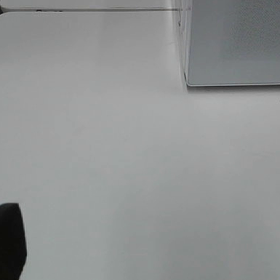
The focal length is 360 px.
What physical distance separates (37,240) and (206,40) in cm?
30.4

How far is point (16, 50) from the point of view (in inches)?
24.61

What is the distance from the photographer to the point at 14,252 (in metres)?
0.117

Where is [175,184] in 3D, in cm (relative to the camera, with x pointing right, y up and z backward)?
(4.2, -5.3, -41.7)

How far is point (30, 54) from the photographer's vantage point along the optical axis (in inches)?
24.18

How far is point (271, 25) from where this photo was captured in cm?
43.3

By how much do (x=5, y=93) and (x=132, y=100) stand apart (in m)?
0.190

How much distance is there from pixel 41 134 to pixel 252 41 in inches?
11.89

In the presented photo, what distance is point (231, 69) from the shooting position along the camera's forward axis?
48.6cm

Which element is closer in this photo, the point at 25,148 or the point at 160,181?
the point at 160,181

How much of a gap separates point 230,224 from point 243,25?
0.238m

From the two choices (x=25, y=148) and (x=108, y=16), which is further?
(x=108, y=16)

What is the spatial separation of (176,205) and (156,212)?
0.025m

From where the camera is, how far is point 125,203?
0.407 meters

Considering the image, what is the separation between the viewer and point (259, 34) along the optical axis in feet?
1.456

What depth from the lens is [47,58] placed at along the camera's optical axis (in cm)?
60.3

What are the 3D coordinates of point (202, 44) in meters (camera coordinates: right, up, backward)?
(0.080, 0.122, -0.455)

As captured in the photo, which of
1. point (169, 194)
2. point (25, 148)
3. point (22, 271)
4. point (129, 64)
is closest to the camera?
point (22, 271)

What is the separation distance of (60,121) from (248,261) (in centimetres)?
30.0

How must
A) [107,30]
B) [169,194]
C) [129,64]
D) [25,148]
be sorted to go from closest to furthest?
1. [169,194]
2. [25,148]
3. [129,64]
4. [107,30]

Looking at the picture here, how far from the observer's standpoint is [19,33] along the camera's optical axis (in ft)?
2.164

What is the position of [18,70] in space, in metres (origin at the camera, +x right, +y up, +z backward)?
(-0.190, 0.109, -0.586)

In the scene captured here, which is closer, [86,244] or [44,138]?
[86,244]
